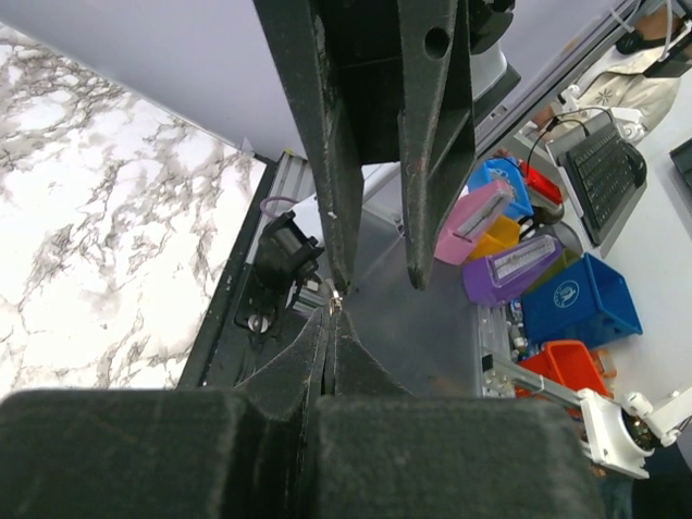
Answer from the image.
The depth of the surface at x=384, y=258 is 34.1 inches.
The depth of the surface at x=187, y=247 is 25.5 inches.
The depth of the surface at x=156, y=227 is 25.1 inches.
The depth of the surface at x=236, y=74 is 29.9 inches.
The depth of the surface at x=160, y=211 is 25.8 inches.
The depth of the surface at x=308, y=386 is 3.2 inches.
